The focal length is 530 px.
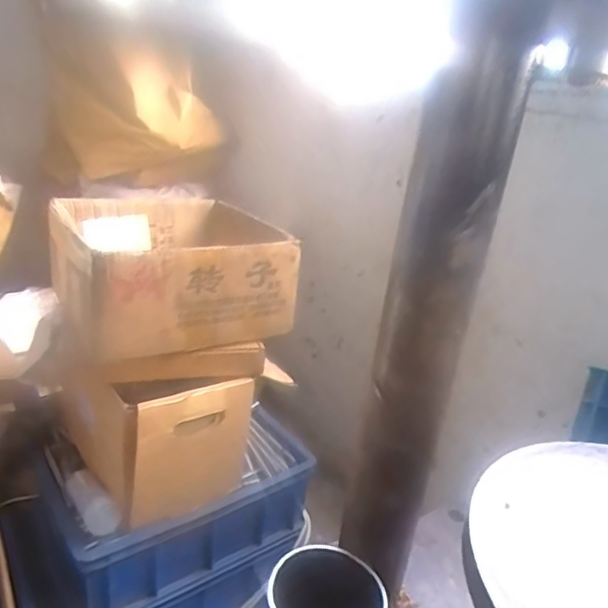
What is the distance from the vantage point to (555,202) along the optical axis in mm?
854

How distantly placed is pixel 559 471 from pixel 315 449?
0.979 m

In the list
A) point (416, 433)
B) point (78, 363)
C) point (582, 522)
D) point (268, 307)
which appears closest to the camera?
point (582, 522)

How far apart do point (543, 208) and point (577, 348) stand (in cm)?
23.2

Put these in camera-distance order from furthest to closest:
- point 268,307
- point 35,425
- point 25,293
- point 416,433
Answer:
point 25,293
point 35,425
point 268,307
point 416,433

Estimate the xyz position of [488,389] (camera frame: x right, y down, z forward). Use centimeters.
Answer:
(33.1, 15.3, 95.7)

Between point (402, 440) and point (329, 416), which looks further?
point (329, 416)

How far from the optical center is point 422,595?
1.632 ft

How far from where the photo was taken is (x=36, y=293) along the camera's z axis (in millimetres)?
1260

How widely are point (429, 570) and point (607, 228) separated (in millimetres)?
586

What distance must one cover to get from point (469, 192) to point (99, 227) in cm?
60.1

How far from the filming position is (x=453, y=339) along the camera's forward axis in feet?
1.236

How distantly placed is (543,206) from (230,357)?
56.0 cm

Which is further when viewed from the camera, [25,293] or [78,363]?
[25,293]

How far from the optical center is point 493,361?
96.0 cm

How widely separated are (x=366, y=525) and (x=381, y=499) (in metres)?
0.029

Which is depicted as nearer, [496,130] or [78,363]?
[496,130]

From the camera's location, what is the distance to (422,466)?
1.389ft

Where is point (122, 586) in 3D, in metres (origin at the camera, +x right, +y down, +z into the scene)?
(-0.242, 0.377, 0.712)

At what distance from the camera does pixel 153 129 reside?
1189 mm

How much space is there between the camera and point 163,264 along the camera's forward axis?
59.3cm

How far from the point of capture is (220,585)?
0.847m

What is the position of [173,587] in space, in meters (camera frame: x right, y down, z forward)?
(-0.189, 0.410, 0.774)
